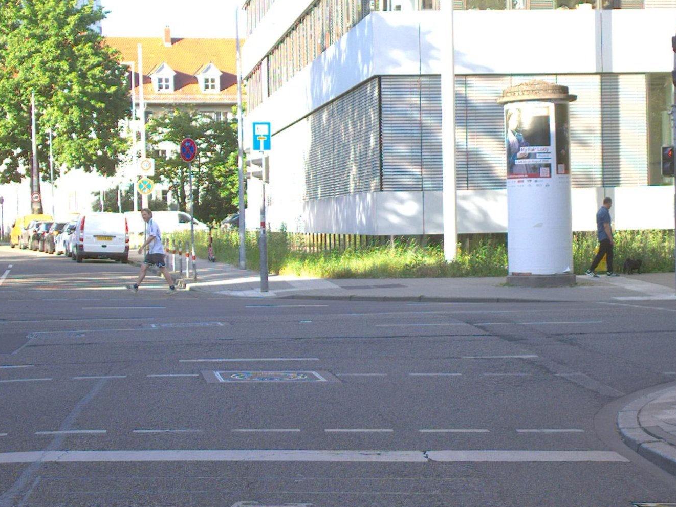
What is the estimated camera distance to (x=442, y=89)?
47.2m

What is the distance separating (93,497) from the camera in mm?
9794

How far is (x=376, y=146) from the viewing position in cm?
5064

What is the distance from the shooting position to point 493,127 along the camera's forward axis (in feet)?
155

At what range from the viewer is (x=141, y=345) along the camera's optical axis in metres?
20.9

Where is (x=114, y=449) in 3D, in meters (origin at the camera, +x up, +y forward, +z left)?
(-1.31, 11.71, 1.49)

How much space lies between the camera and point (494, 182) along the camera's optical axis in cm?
4737

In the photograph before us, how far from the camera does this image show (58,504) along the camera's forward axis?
9586 mm

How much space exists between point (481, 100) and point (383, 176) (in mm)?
3801

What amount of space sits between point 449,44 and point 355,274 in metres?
8.92

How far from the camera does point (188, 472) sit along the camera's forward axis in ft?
35.3

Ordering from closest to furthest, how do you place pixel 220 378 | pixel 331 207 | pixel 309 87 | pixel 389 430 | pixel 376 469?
pixel 376 469, pixel 389 430, pixel 220 378, pixel 331 207, pixel 309 87

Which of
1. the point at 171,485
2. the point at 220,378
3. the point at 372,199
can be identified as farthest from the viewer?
the point at 372,199

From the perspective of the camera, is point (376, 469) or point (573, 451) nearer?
point (376, 469)

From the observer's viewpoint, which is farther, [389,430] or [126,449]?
[389,430]

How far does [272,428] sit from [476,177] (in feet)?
114

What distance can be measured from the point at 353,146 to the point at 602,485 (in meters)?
45.6

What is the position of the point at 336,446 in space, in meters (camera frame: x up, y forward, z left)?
(-1.32, 12.04, 0.01)

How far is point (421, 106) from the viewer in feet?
155

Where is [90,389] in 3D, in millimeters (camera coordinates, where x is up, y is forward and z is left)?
(-1209, 15720, 2217)

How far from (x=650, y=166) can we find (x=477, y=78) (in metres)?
5.33

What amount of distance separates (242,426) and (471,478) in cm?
276

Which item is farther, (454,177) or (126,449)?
(454,177)
